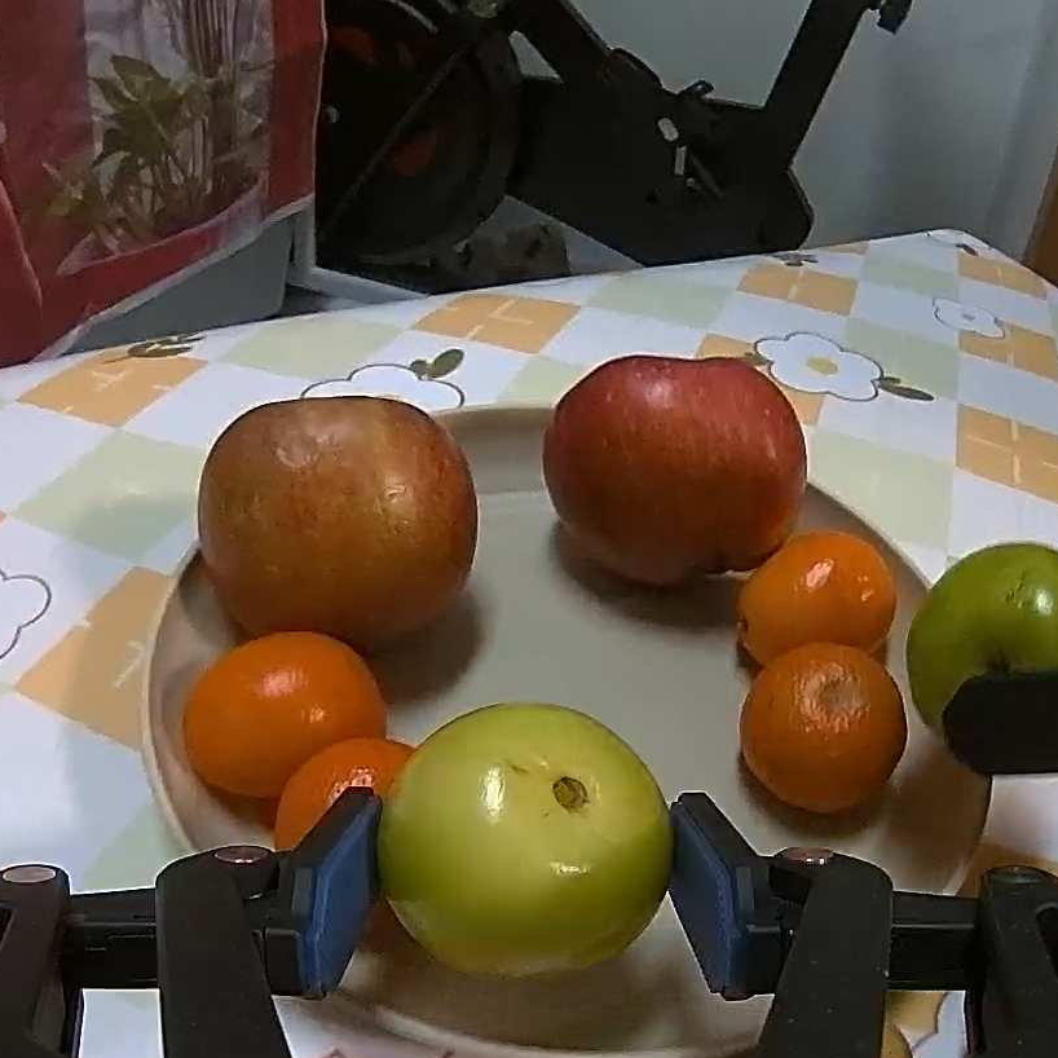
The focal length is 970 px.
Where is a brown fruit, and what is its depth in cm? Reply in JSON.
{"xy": [334, 511], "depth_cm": 20.2}
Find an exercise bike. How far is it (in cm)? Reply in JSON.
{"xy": [435, 120], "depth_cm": 117.7}
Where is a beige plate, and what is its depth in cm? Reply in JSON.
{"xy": [536, 627], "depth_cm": 25.0}
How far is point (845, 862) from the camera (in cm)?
11.0
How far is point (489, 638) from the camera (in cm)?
24.6
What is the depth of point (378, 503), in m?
0.206
